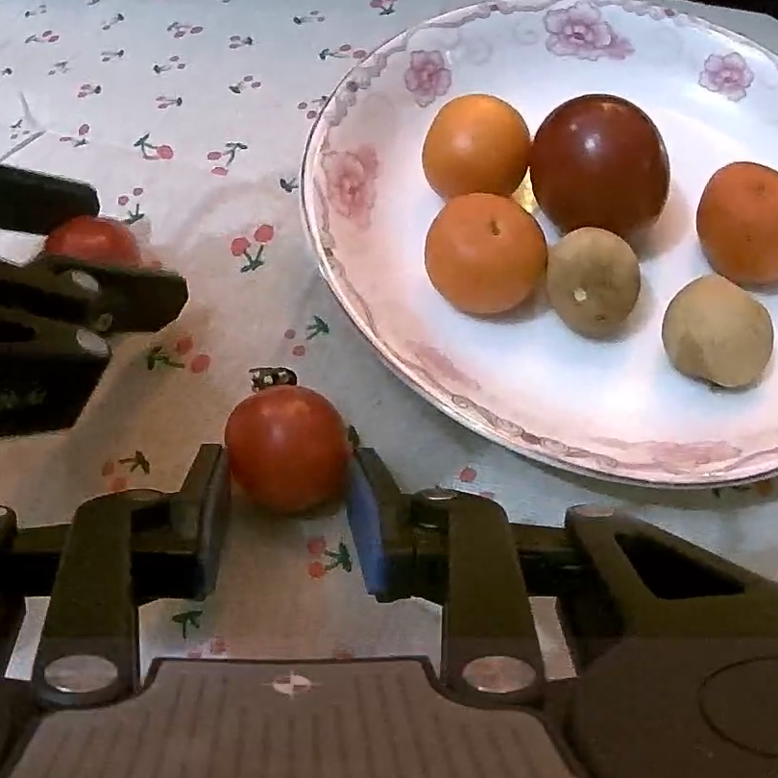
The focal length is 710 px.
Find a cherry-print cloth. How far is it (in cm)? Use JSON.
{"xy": [175, 82], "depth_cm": 28.0}
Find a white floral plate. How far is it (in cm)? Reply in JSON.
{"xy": [591, 406], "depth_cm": 16.3}
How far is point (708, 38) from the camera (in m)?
0.209
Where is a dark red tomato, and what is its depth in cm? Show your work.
Pixel: (287, 441)
Opposite edges: (273, 386), (302, 512)
Apparent span = √((302 − 273)² + (512 − 386)²) = 129 px
Real span ≈ 2.6 cm
Depth = focal length × real span / apparent span = 710 × 2.6 / 129 = 14.3 cm
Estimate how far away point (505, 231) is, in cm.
17.0
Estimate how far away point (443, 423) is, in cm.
17.3
